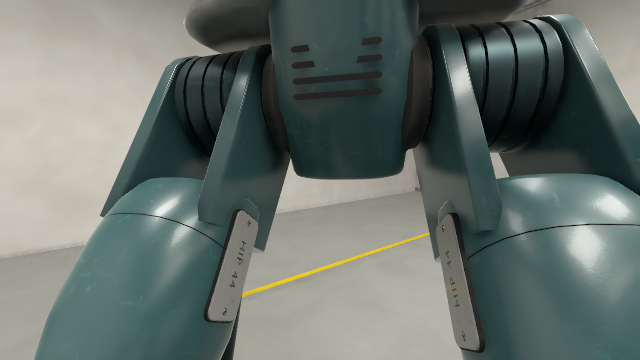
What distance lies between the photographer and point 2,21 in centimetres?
185.3

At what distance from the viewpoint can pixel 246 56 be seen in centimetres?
23.0

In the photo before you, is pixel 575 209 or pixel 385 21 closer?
pixel 575 209

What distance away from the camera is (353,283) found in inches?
56.15

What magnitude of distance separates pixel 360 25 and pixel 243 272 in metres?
0.198

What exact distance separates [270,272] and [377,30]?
1609 millimetres

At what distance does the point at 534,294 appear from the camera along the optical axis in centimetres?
11.5

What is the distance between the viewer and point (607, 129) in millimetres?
155

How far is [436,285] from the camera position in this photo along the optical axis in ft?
4.531

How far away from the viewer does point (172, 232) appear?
16.2cm

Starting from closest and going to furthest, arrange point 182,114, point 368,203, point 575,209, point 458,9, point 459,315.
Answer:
1. point 575,209
2. point 459,315
3. point 458,9
4. point 182,114
5. point 368,203

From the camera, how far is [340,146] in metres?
0.209

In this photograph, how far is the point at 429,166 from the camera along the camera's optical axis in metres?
0.223

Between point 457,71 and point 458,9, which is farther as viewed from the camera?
point 458,9

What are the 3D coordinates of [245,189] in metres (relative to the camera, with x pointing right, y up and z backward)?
(-0.062, -0.008, -0.211)

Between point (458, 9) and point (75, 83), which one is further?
point (75, 83)

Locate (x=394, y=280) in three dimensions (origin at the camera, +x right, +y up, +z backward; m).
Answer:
(0.425, -0.573, -1.447)

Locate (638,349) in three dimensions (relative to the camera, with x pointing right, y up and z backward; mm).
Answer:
(119, -64, -95)

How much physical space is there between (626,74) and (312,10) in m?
4.030

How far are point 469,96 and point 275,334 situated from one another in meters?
1.140

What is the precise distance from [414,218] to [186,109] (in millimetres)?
2833

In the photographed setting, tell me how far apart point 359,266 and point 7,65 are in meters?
2.938

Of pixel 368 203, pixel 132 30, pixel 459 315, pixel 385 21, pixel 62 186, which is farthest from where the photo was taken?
pixel 368 203
